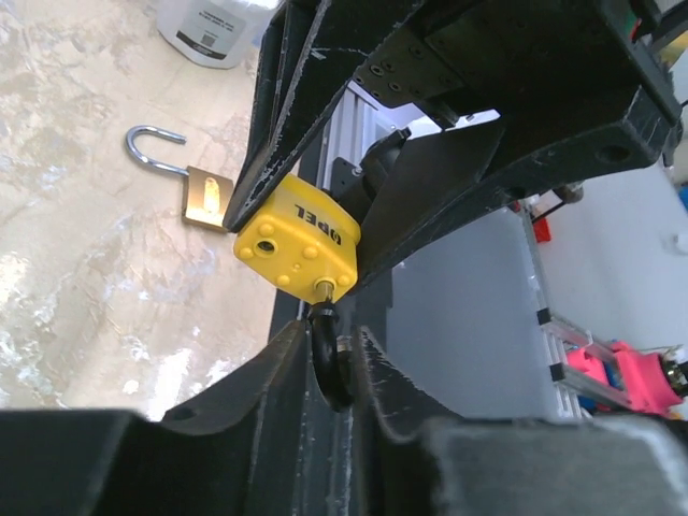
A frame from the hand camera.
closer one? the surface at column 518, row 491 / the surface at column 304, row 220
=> surface at column 518, row 491
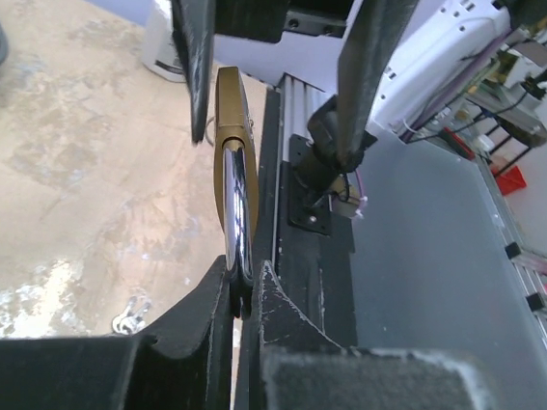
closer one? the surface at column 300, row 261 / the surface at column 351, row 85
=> surface at column 351, row 85
